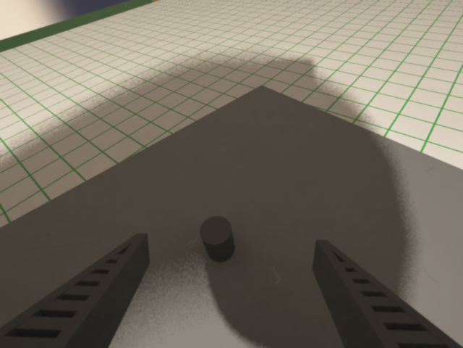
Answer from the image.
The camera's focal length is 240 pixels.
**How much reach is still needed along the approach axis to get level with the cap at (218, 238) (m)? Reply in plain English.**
That'd be 0.017 m.

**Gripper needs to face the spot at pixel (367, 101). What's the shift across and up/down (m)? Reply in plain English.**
I'd say 0.130 m right and 0.063 m up.

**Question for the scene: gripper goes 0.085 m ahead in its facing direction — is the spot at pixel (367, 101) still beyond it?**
Yes

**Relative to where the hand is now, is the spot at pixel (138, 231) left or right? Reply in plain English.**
That's left.

